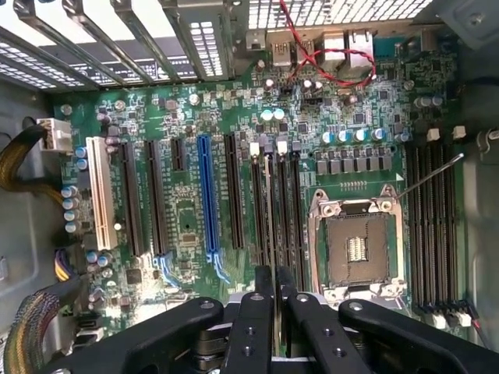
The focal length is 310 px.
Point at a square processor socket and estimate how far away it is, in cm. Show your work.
Position in the image: (357, 245)
Opposite edges: (356, 214), (359, 283)
Apparent size = sqrt((359 - 356)^2 + (283 - 214)^2) = 69 px
Real size: about 5.7 cm
Distance = focal length * real size / apparent size = 310 * 5.7 / 69 = 25.6 cm
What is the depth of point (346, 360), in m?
0.072
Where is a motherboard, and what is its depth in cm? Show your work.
Position in the image: (198, 183)
Opposite edges: (66, 198), (461, 171)
Apparent size = sqrt((461 - 66)^2 + (198 - 171)^2) = 396 px
Real size: about 31.7 cm
Distance = focal length * real size / apparent size = 310 * 31.7 / 396 = 24.8 cm
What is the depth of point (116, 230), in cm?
24.5
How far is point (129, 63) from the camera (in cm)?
19.5
